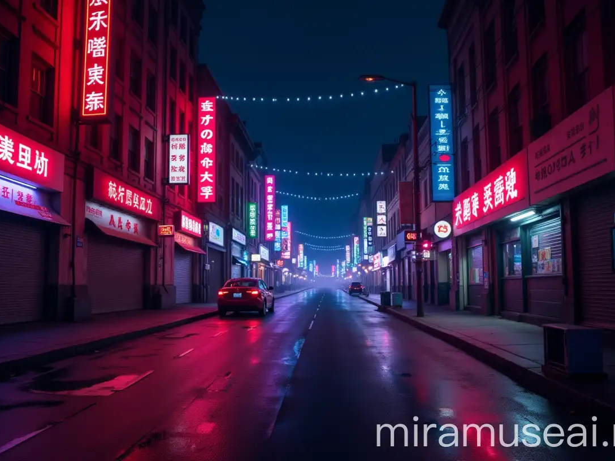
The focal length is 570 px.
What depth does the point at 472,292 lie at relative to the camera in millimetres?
25016

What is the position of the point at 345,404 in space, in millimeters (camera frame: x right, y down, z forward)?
(480, 2199, 7218)

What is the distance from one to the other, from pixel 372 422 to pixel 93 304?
17.5 metres

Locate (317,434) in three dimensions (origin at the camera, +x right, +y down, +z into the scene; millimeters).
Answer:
(104, 2069, 5768)

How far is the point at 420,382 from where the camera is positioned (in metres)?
8.86

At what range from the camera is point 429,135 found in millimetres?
28972

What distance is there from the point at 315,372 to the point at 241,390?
6.49ft

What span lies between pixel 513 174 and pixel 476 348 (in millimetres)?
7089

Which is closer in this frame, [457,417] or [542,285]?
[457,417]

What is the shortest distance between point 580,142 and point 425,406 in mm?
8231

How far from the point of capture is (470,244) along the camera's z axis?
24.9 metres

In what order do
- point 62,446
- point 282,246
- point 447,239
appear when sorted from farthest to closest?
point 282,246
point 447,239
point 62,446

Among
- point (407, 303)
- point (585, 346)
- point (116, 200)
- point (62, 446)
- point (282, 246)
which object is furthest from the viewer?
point (282, 246)

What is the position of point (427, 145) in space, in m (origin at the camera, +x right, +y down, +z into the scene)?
(6.66, -4.75, 31.99)

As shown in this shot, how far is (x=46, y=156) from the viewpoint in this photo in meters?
16.9

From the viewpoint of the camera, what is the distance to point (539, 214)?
55.4 feet

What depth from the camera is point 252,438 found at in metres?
5.60

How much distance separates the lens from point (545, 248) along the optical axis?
17245mm

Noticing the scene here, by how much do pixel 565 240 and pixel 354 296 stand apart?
4811 centimetres

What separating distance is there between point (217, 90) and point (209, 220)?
10011 mm

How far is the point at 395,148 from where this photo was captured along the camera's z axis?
198 feet

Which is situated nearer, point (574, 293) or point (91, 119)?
point (574, 293)

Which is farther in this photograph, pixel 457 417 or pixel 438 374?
pixel 438 374
